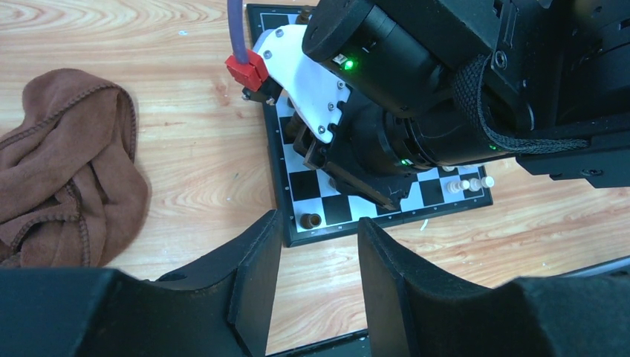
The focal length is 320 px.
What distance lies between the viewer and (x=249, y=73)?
18.0cm

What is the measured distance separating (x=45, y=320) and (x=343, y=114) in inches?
8.49

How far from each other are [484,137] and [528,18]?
0.175 ft

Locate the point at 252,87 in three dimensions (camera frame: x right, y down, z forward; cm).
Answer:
(-4.0, -5.6, 19.0)

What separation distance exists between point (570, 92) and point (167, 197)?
12.78 inches

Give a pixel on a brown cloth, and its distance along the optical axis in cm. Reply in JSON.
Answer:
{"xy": [67, 164], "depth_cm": 26.4}

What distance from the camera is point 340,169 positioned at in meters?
0.227

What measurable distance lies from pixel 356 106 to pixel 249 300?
181mm

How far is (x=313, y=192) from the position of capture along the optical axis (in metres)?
0.352

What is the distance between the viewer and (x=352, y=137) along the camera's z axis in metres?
0.230

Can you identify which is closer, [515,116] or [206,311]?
[206,311]

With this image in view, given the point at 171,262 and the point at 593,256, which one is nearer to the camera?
the point at 171,262

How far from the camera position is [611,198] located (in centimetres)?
51.9

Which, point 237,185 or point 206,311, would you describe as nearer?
point 206,311

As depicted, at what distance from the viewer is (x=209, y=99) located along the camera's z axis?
1.152 ft

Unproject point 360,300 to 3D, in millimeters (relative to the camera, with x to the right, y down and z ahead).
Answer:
(46, 135, 364)

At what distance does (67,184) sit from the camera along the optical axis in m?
0.275

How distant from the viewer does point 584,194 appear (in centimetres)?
50.1
